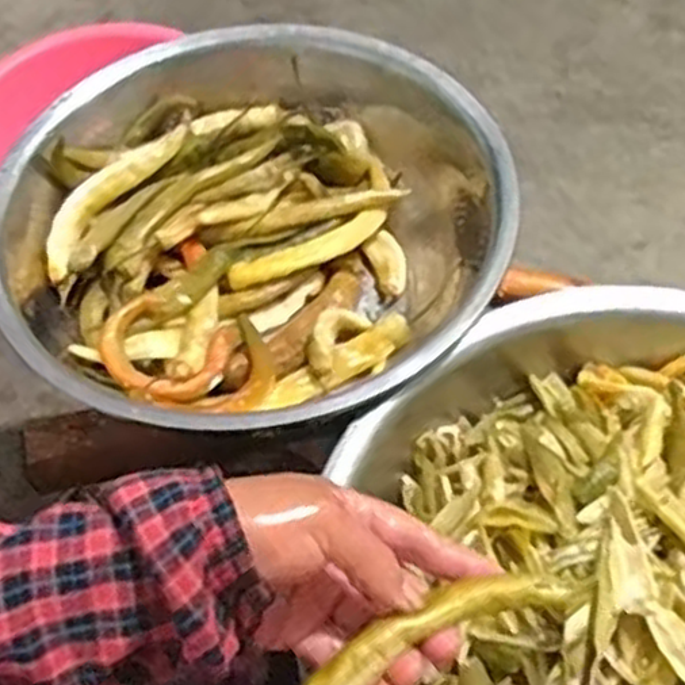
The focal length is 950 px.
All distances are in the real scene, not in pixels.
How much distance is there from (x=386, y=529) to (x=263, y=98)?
438 millimetres

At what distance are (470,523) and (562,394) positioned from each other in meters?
0.106

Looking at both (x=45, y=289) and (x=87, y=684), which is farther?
(x=45, y=289)

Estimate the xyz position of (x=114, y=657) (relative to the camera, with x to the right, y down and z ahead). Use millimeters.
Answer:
(-90, 125, 362)

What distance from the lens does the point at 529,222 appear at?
3.937 feet

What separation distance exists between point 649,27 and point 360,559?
1.239 metres

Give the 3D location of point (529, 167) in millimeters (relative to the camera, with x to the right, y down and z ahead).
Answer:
(249, -231, 1302)

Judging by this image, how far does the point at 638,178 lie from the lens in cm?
123.9

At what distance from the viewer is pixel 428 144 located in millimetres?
709

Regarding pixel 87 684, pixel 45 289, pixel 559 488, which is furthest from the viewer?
pixel 45 289

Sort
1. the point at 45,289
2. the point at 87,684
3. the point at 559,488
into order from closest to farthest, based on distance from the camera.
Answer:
the point at 87,684, the point at 559,488, the point at 45,289

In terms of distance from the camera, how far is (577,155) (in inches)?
51.61

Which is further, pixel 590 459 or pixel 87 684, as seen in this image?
pixel 590 459

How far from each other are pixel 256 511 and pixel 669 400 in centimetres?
27.2

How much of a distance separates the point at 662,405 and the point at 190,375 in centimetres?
28.5

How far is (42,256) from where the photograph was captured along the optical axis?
0.656 m

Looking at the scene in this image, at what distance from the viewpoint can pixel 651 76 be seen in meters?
1.377

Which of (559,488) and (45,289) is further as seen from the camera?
(45,289)

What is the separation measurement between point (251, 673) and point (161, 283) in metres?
0.284

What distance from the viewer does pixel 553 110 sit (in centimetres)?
136.8

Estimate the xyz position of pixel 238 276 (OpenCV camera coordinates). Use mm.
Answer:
(-73, -44, 661)

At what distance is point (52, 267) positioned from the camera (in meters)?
0.641

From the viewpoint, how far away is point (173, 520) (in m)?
0.347
